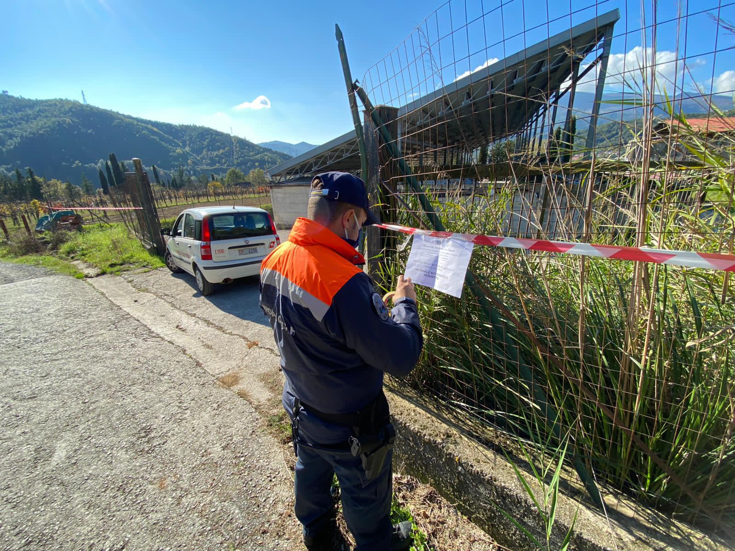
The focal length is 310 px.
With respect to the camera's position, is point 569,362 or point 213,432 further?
point 213,432

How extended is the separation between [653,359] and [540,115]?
49.7 inches

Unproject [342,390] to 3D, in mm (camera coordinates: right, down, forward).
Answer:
(-107, 503, 1339)

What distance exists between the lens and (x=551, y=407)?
155cm

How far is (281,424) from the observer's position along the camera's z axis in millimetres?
2510

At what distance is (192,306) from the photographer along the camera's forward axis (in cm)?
527

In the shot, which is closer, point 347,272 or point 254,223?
point 347,272

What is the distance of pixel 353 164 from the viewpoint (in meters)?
17.3

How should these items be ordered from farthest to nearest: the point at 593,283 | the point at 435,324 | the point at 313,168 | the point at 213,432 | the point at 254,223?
the point at 313,168 > the point at 254,223 > the point at 213,432 > the point at 435,324 > the point at 593,283

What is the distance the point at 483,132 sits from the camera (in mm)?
2016

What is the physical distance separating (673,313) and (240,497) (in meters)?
2.58

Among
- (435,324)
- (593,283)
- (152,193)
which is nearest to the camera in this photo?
(593,283)

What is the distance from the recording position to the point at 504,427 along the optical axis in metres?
1.82

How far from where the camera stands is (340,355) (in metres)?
1.28

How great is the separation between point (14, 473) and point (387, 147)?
352 centimetres

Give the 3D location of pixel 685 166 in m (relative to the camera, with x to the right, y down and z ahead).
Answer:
(1.18, -0.40, 1.14)

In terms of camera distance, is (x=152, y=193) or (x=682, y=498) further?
(x=152, y=193)

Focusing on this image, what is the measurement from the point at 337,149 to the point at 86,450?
45.8 ft

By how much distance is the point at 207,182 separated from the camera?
2024 inches

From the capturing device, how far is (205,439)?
2.42 m

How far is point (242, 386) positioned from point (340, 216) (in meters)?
2.45

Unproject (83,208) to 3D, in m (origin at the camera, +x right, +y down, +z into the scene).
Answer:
(-10.36, -2.44, 11.23)

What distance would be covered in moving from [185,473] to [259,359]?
144 centimetres
